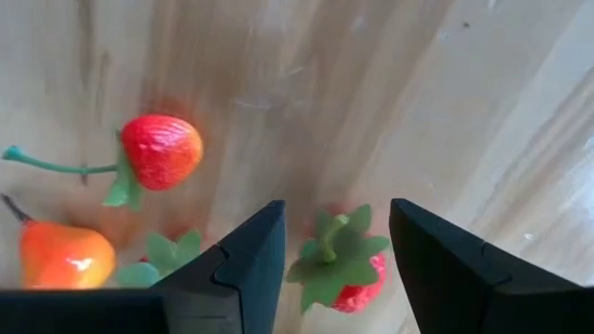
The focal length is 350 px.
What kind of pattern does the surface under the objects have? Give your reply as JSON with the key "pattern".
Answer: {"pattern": "wood grain"}
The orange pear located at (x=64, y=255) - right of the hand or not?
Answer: No.
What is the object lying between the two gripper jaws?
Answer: It is a red strawberry with a green leafy top.
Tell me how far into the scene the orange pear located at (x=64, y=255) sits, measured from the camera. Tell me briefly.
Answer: 5.0 inches, roughly.
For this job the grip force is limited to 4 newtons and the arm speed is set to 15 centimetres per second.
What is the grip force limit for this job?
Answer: The grip force limit is 4 newtons.
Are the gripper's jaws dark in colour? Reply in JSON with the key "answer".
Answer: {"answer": "yes"}
